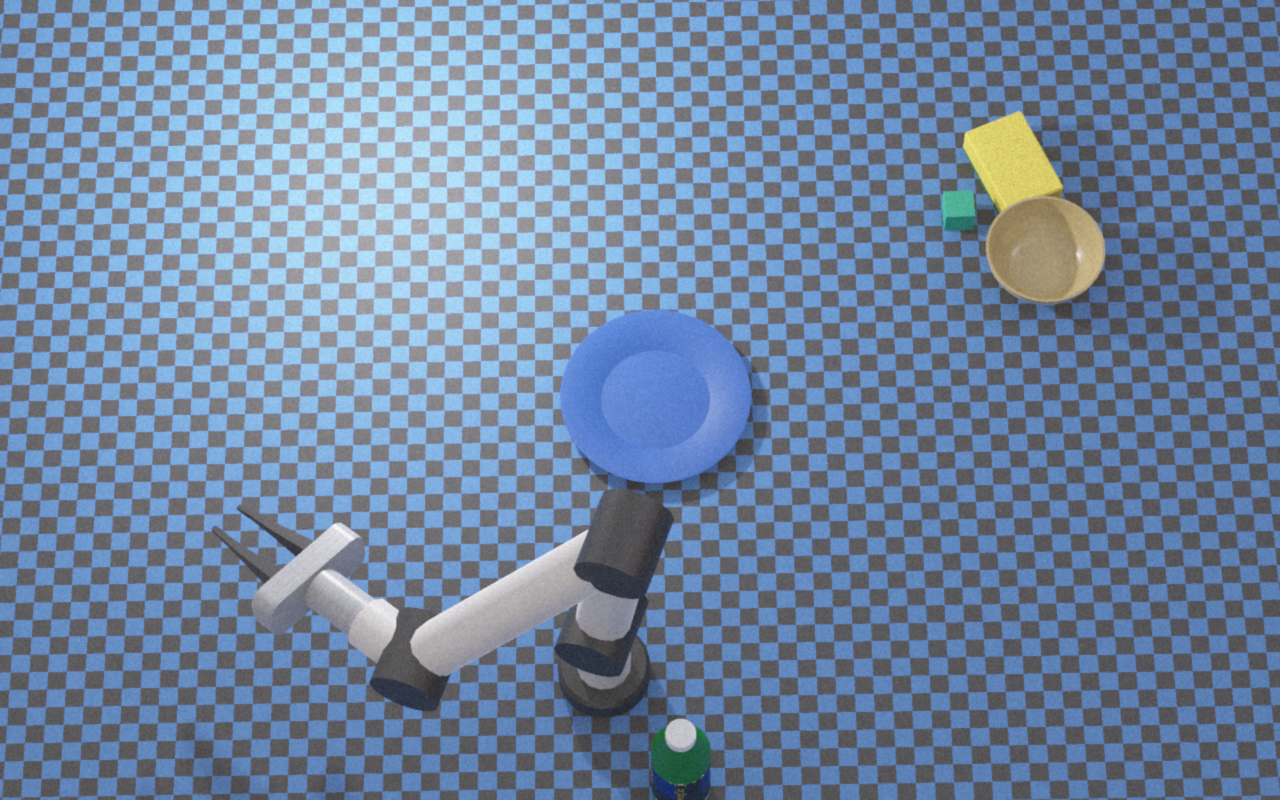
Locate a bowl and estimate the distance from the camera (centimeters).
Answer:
(1045,250), 387.9 centimeters

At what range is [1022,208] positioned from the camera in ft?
12.67

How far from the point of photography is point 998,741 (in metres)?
3.64

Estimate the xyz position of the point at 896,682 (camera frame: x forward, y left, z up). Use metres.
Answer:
(3.671, -0.268, -0.295)

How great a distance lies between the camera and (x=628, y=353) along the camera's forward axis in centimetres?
383.0

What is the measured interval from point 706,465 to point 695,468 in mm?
12

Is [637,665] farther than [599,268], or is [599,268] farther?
[599,268]

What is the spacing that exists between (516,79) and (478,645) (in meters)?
0.81

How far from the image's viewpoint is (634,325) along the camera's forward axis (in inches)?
151.05

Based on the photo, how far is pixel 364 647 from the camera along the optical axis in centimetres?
352.5

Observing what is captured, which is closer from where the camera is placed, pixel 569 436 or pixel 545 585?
pixel 545 585

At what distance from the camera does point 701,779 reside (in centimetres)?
353.0

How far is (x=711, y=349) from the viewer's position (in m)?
3.82

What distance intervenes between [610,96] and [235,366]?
1.733 ft

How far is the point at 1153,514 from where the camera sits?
3.75m

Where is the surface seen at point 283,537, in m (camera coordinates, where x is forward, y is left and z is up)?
(3.615, 0.366, -0.141)

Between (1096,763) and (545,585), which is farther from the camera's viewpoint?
(1096,763)

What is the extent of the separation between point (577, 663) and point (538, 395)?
15.03 inches

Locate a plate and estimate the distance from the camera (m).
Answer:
[655,396], 3.809 m
